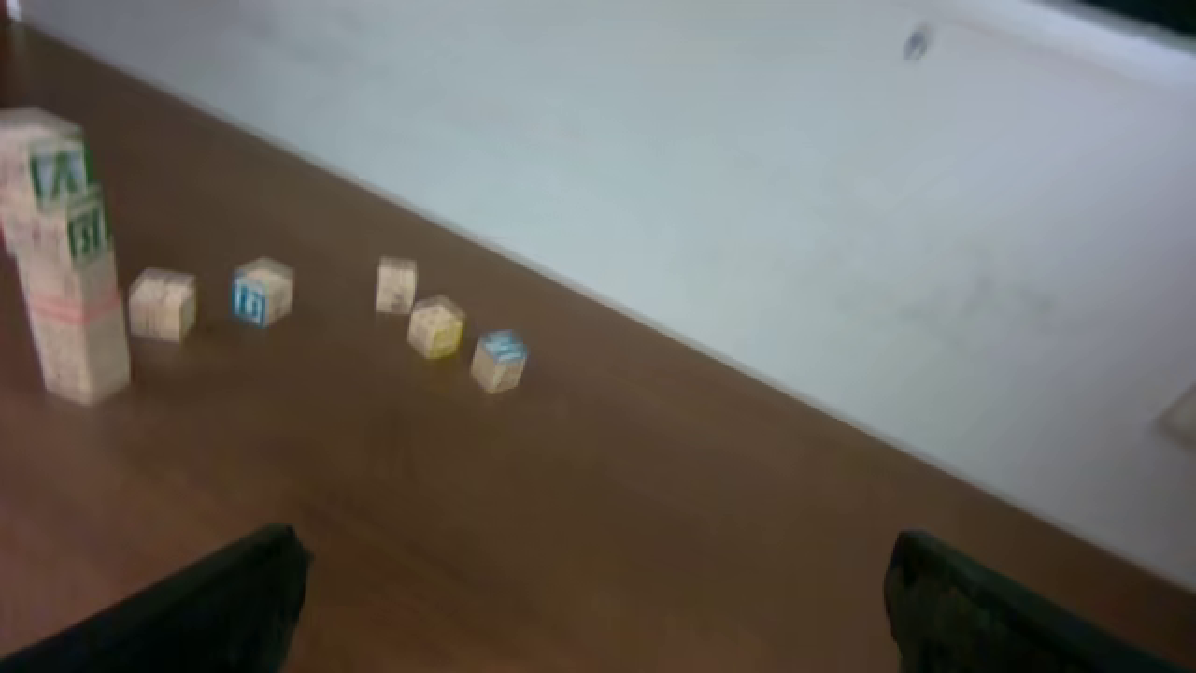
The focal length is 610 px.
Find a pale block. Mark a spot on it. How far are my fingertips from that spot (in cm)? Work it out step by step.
Where the fingertips would meet: at (591, 558), depth ≈ 9.5 cm
Pale block: at (438, 318), depth ≈ 49.1 cm
Ahead = object depth - fingertip depth = 49.1 - 9.5 = 39.6 cm
Right of the fingertips ≈ -12.5 cm
Down from the fingertips ≈ -4.8 cm
Straight-line distance = sqrt(ahead^2 + right^2 + down^2) = sqrt(39.6^2 + (-12.5)^2 + (-4.8)^2) = 41.8 cm
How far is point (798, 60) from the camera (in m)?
0.512
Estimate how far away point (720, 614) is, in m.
0.382
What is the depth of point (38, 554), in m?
0.287
